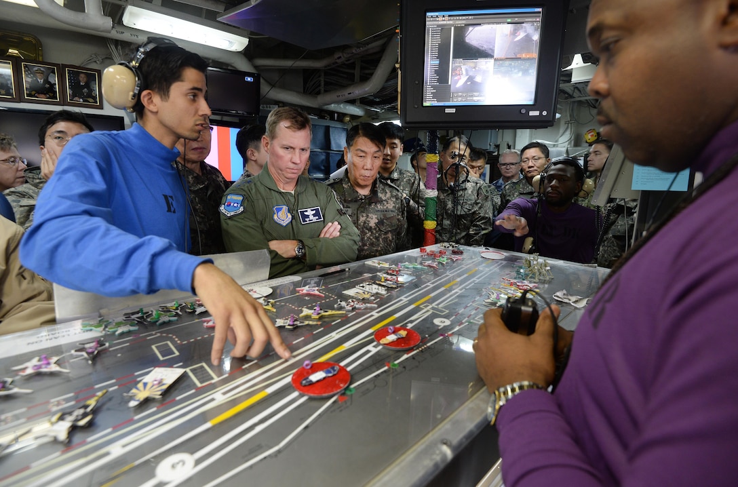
For the red circular marker at (323, 382) and the headset on head at (128, 76), which is farther from the camera? Return JSON. Answer: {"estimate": "headset on head"}
Tell me the actual length of the red circular marker at (323, 382). Give it in inches. Return JSON. Answer: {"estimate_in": 3.6}
how far between the miniature jet model at (73, 419) and the headset on head at (128, 76)
Give it in inches. Return JSON. Answer: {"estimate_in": 32.3}
